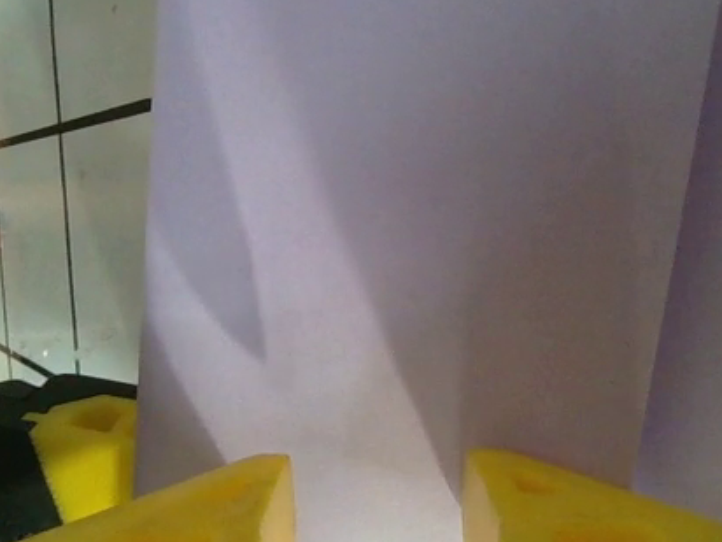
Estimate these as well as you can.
Tell me the distance from the viewpoint to the surface at [307, 449]. In cm, please. The camera sees the surface at [307, 449] at a depth of 10.7cm.
How much distance separates the camera from the surface at [554, 158], in cm? Looking through the camera, the surface at [554, 158] is about 8.3cm away.
Now find how far the surface at [307, 449] is from the surface at [165, 265]. In cm, please. The real-world distance between the surface at [165, 265] and the surface at [307, 449] is approximately 3.8cm.
From the camera, how far is the surface at [367, 141], in cm? The distance between the lens and the surface at [367, 141] is 9.4cm.
How far off is the surface at [367, 141] from the surface at [615, 93], in cm? The estimated distance from the surface at [367, 141] to the surface at [615, 93] is 3.3cm.
Which is the more faraway one, the surface at [615, 93] or the surface at [200, 228]? Checking the surface at [615, 93] against the surface at [200, 228], the farther from the camera turns out to be the surface at [200, 228].
